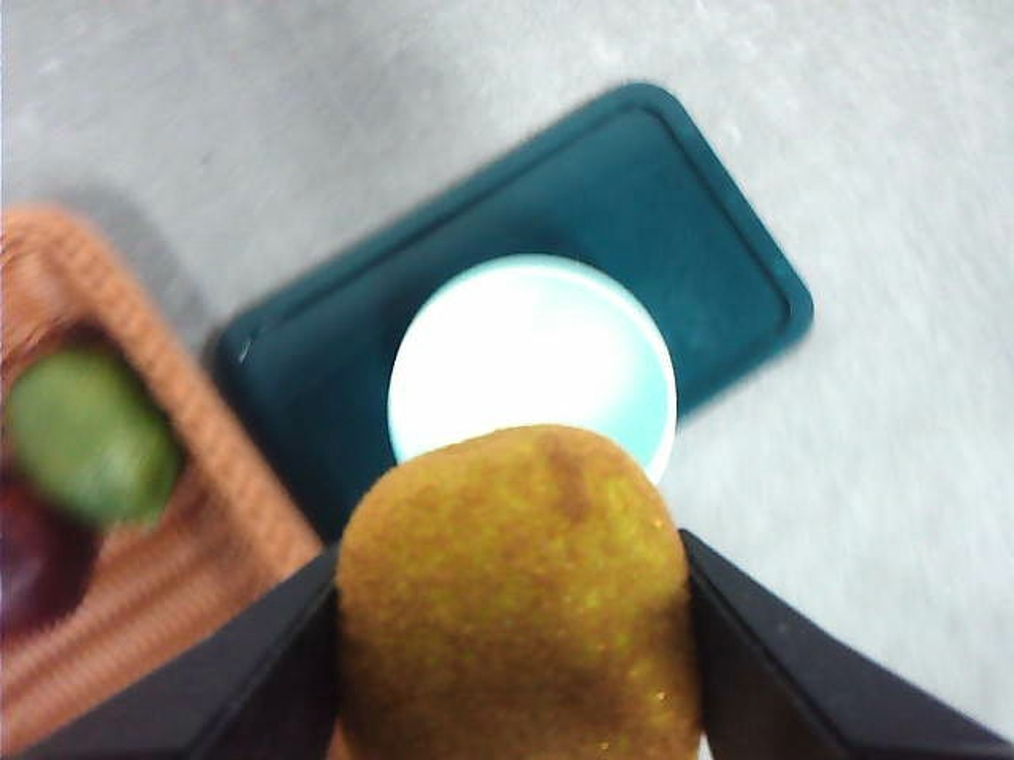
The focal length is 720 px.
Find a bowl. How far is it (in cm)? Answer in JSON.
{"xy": [531, 364], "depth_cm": 34.8}
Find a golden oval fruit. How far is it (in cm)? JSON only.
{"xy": [515, 602], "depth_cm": 9.2}
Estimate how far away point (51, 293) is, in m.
0.317
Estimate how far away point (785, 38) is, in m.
0.385
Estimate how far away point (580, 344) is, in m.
0.338
